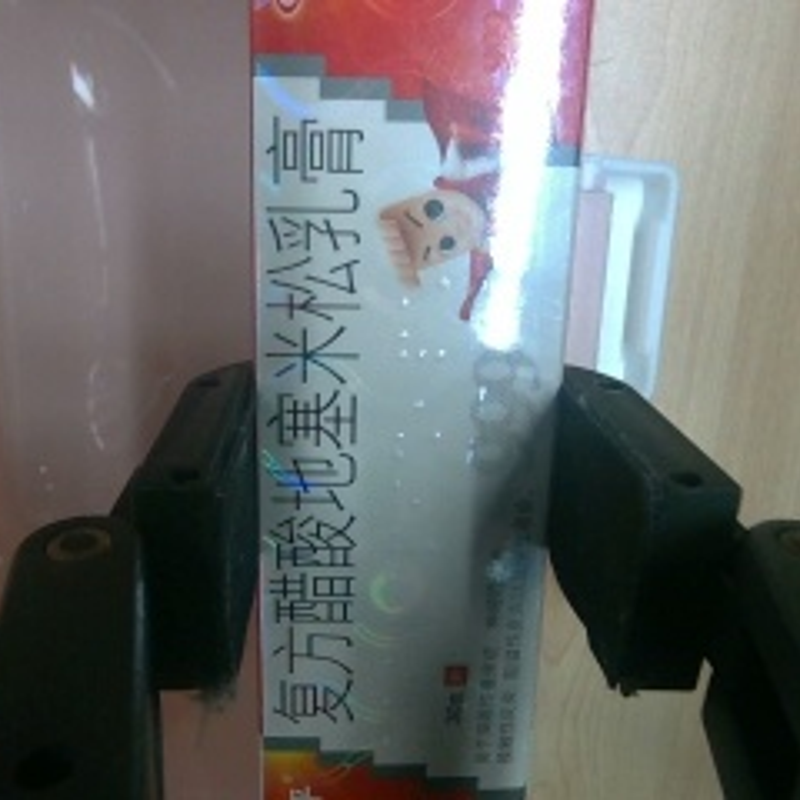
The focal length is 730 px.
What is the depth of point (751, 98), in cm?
22.5
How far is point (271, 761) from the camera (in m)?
0.101
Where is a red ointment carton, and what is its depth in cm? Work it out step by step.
Position in the image: (418, 91)
Edges: (261, 400), (551, 400)
Apparent size = 551 − 261 = 290 px
True size ≈ 3.7 cm
Depth = focal length × true size / apparent size = 730 × 3.7 / 290 = 9.3 cm
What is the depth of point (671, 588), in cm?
7.5
